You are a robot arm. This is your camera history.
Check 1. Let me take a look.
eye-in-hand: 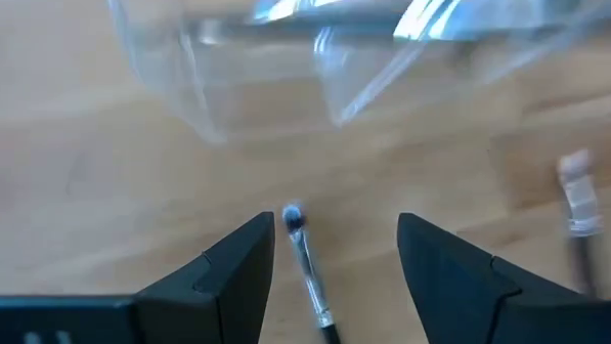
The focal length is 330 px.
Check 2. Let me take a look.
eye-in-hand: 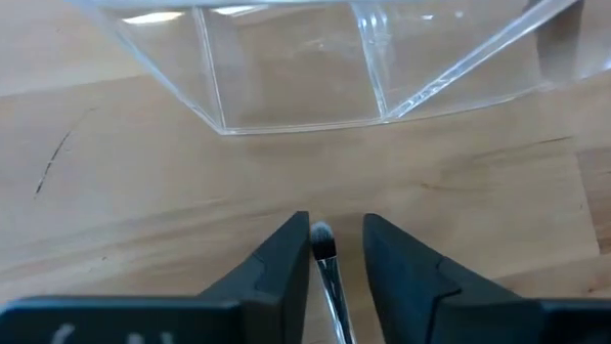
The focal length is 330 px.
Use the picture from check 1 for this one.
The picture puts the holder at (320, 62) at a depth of 14.3 centimeters.
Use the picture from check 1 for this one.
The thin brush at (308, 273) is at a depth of 13.8 centimeters.
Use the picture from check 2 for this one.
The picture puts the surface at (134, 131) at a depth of 10.4 centimeters.
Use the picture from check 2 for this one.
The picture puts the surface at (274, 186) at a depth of 10.7 centimeters.
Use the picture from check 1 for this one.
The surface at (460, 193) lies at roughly 14.7 centimeters from the camera.
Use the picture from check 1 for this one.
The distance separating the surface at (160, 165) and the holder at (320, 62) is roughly 7.9 centimeters.
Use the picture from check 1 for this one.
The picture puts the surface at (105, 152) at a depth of 13.3 centimeters.
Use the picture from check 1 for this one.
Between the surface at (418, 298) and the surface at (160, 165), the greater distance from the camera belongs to the surface at (160, 165).
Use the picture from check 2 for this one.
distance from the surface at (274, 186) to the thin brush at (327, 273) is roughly 3.3 centimeters
